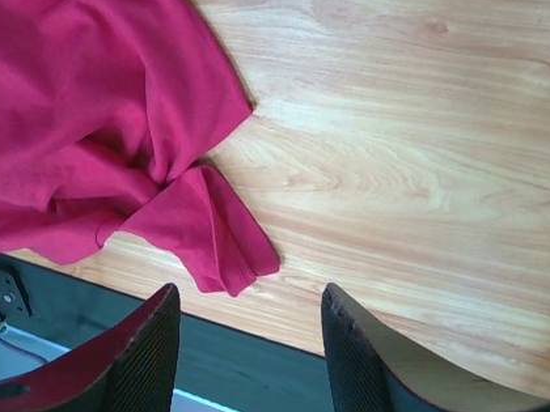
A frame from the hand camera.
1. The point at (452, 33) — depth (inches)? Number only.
9.2
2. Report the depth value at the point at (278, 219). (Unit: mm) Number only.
334
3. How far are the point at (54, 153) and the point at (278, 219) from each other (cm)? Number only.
14.7
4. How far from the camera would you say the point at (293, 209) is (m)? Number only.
0.325
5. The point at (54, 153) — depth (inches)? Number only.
12.2
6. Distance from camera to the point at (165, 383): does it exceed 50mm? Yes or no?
Yes
